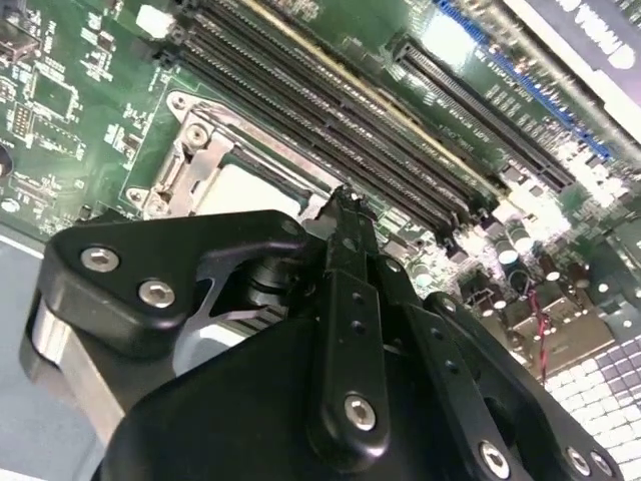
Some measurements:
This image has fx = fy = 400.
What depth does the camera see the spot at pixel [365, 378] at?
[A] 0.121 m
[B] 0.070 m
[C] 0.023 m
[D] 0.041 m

B

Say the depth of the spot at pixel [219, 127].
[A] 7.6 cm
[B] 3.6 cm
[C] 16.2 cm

C

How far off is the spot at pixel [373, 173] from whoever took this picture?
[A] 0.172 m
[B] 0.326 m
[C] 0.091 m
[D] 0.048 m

A

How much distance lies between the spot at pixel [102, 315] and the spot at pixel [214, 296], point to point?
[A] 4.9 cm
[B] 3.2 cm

B

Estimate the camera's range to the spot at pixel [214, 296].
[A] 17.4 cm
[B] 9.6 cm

B

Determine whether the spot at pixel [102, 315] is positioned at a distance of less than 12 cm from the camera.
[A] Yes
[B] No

A

